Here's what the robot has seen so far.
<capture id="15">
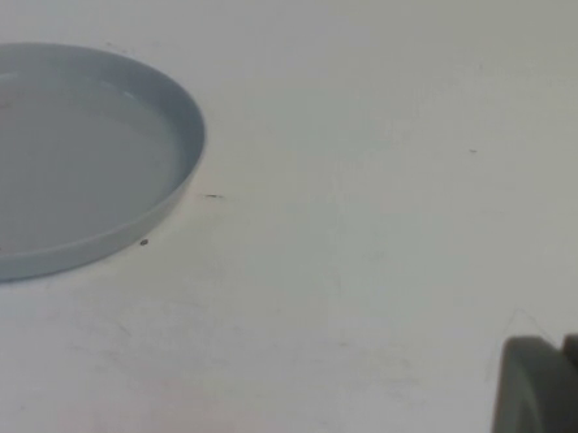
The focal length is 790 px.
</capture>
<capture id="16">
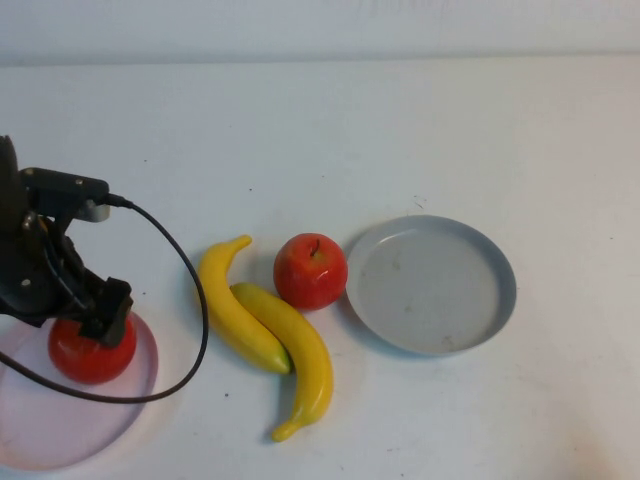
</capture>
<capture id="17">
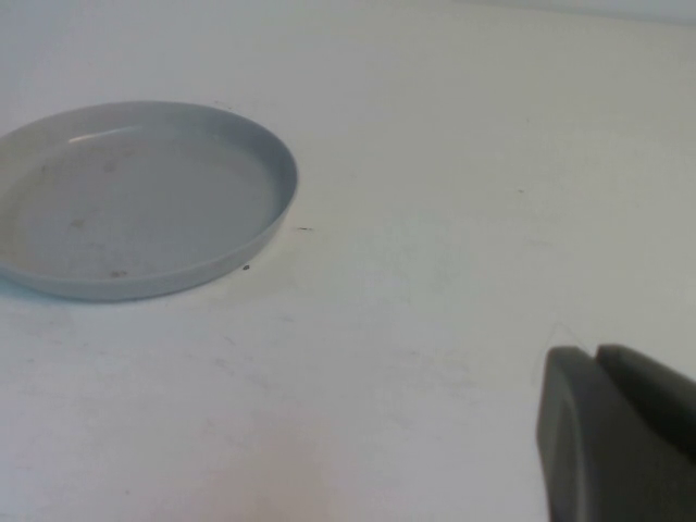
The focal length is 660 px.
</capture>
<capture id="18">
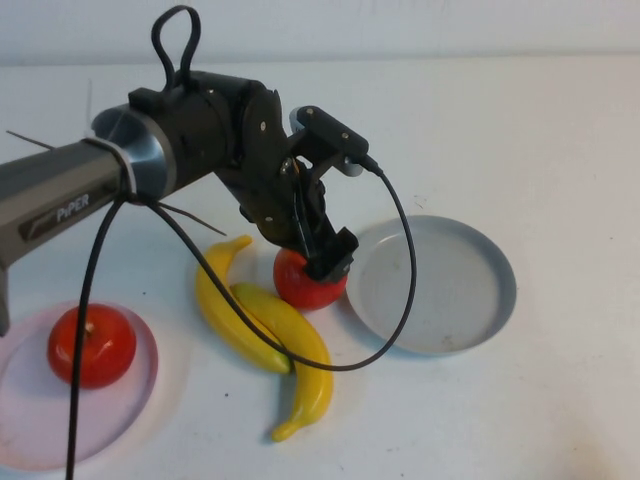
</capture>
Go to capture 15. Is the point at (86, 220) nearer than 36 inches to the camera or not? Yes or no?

Yes.

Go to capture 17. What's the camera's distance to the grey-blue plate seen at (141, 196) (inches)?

Roughly 17 inches from the viewpoint.

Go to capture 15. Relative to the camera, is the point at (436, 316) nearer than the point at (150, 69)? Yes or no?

Yes.

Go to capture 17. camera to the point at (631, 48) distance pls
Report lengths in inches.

About 28 inches.

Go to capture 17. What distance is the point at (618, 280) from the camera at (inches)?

Approximately 16 inches.

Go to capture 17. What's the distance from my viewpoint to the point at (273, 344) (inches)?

Estimated at 13 inches.

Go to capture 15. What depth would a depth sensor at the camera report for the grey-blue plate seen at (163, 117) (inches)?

The camera is 18 inches from the grey-blue plate seen at (163, 117).

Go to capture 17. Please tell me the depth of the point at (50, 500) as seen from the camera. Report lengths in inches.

That's 10 inches.

